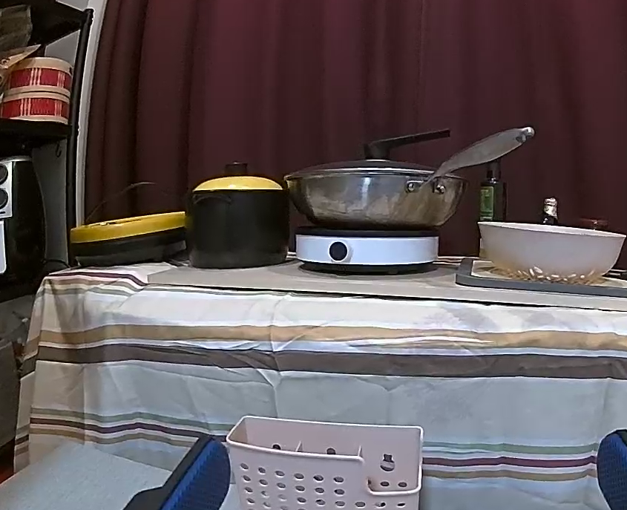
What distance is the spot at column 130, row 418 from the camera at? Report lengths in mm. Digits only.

734

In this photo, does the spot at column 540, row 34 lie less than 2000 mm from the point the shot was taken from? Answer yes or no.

Yes

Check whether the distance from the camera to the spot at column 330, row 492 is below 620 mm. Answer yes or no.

Yes

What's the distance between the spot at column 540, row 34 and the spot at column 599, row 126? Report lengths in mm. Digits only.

272

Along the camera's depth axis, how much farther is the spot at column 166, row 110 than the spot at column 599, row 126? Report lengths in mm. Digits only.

358

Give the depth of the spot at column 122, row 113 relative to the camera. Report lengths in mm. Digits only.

1239

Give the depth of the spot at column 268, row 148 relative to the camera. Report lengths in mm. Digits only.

1200

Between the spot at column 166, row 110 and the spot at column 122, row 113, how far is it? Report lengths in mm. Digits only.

145

